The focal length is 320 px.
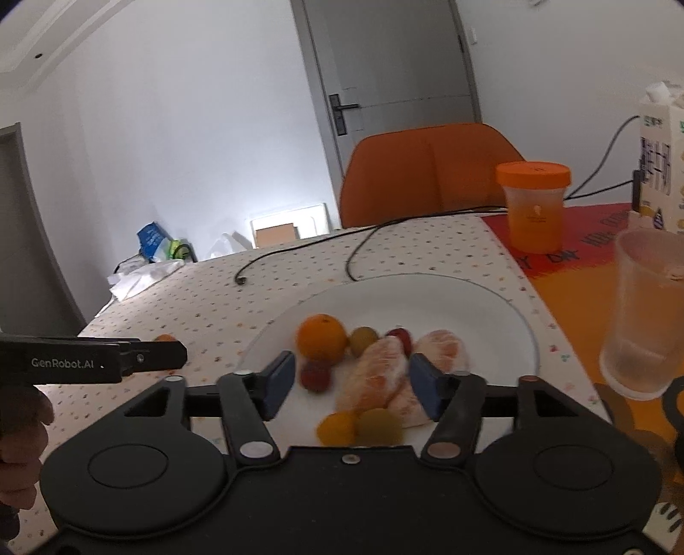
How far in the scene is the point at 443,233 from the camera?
466 mm

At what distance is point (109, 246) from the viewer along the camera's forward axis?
191.4 centimetres

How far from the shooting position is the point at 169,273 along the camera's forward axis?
0.582m

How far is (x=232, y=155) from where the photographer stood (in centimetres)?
164.0

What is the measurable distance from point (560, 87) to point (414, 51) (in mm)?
933

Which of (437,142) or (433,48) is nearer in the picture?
(437,142)

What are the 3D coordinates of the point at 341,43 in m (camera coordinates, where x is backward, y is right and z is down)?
(-1.331, -0.049, -1.253)

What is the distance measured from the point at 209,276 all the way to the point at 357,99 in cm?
137.3

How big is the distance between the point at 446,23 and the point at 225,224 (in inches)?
69.27

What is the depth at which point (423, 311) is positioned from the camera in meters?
0.268

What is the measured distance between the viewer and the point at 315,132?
157.3 cm

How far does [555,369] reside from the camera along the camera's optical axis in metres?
0.188

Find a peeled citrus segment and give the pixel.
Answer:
(378,375)

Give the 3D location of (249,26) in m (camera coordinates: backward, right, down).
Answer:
(-1.275, -0.564, -1.422)

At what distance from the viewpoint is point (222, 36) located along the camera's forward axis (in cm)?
129.8

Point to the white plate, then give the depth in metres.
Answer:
[448,299], 0.260 metres

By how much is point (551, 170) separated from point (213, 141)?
1.786 metres

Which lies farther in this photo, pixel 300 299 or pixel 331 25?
pixel 331 25

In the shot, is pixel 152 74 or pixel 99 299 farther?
pixel 99 299
